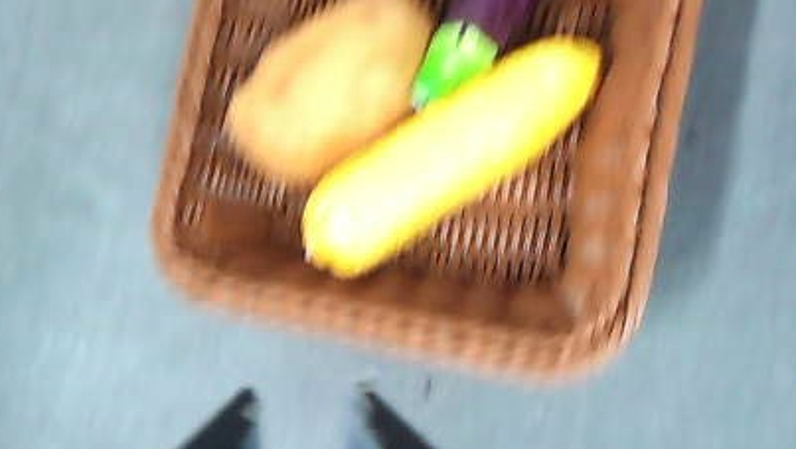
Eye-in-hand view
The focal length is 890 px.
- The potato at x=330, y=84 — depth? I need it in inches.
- About 13.2 inches from the camera.
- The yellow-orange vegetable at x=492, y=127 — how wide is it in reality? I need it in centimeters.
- roughly 3.9 centimeters
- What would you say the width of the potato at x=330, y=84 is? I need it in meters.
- Approximately 0.052 meters.
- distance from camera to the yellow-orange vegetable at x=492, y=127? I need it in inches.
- Maybe 13.2 inches.
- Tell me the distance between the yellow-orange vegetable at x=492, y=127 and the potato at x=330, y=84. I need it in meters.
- Estimated: 0.063 meters.
